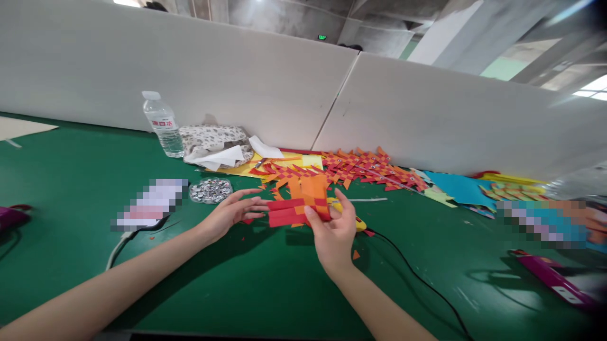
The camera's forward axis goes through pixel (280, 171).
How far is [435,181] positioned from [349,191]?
444 mm

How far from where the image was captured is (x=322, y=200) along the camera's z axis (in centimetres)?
23.7

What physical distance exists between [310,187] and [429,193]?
21.98 inches

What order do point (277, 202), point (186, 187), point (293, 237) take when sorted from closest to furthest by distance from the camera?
point (277, 202), point (293, 237), point (186, 187)

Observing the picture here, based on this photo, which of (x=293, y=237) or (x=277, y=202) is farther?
(x=293, y=237)

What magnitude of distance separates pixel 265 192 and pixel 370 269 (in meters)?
0.296

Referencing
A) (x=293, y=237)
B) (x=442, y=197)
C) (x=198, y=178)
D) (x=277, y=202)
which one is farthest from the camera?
(x=442, y=197)

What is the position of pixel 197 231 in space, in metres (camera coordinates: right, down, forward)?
(-0.121, 0.116, 0.215)

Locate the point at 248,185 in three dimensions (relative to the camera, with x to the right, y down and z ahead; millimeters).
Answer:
(-89, 52, 413)

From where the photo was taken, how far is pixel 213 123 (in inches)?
20.59

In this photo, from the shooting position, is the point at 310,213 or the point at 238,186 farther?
the point at 238,186

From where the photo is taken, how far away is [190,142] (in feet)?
1.403

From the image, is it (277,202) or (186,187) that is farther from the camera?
(186,187)

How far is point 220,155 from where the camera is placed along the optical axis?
0.440m

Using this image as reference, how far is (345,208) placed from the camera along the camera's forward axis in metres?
0.237

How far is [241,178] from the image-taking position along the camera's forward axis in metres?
0.432

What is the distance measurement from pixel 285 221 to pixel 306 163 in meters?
0.343

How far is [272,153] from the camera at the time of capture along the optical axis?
55.7 centimetres

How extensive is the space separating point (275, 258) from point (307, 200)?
14.5 cm

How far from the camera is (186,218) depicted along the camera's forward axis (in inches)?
12.20

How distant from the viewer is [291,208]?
10.17 inches

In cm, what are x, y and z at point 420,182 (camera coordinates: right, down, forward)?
(53.0, 5.6, 55.7)

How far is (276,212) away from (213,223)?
3.99 inches
